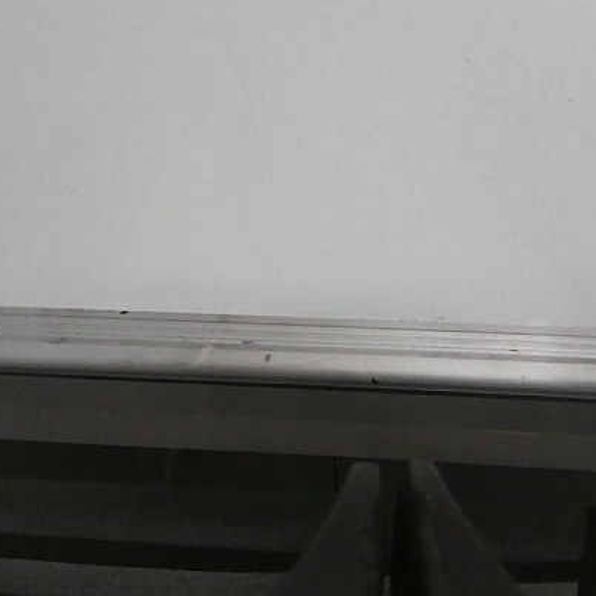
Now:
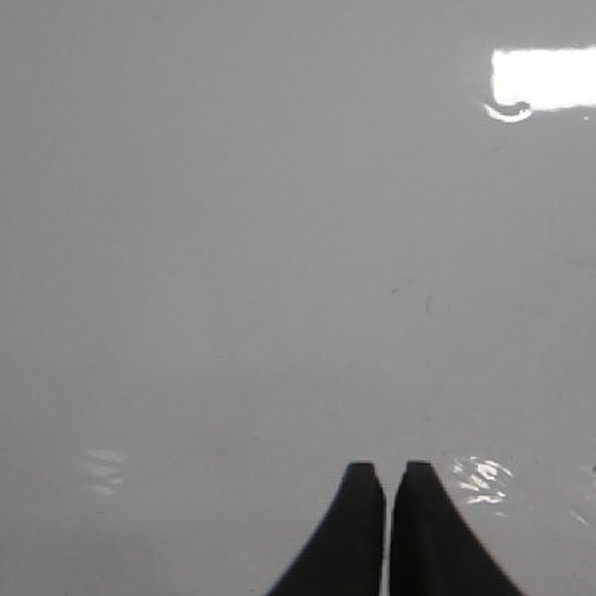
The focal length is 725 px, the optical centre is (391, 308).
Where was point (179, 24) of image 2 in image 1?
out of view
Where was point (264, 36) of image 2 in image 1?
out of view
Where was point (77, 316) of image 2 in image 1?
out of view
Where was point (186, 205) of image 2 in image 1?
out of view
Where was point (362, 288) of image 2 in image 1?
out of view
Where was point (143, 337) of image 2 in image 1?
out of view
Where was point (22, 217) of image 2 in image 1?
out of view
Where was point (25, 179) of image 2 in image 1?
out of view
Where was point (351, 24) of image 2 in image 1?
out of view
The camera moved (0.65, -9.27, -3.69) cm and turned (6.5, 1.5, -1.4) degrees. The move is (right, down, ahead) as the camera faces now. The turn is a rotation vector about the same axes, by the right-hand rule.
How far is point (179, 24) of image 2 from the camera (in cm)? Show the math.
Same point in image 1: out of view, so can't triangulate
Estimated depth ≈ 31.4 cm
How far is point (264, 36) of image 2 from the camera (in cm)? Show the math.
Same point in image 1: out of view, so can't triangulate
Estimated depth ≈ 31.1 cm
